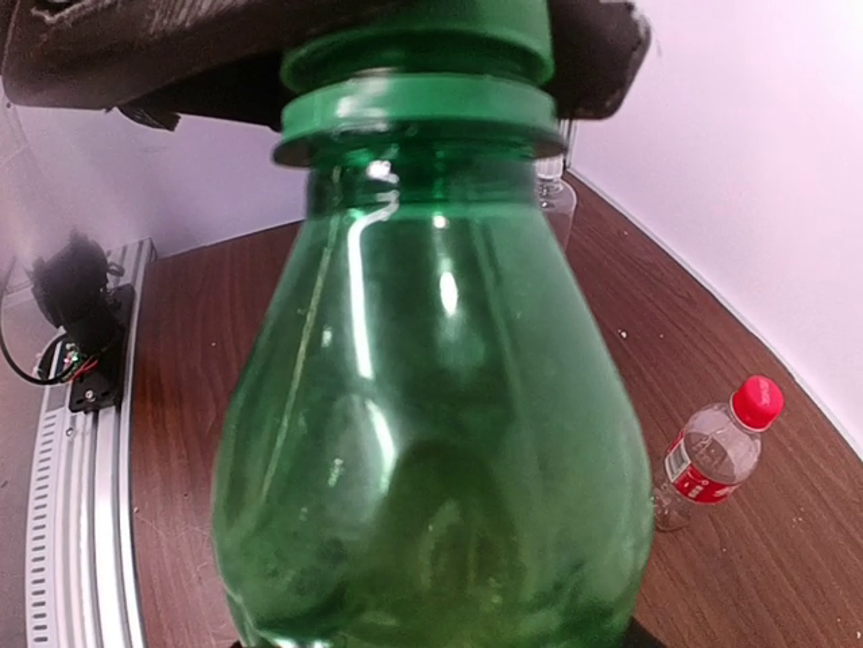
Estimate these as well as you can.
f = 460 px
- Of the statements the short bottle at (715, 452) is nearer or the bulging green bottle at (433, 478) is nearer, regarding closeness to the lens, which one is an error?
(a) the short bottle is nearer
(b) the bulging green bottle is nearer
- (a)
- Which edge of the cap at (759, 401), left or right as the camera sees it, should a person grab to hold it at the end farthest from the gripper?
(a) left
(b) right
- (b)
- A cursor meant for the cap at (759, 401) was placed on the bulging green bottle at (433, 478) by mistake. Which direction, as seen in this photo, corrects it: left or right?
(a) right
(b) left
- (a)
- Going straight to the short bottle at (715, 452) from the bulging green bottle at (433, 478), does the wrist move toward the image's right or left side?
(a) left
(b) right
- (b)
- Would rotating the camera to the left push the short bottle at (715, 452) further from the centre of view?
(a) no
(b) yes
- (b)
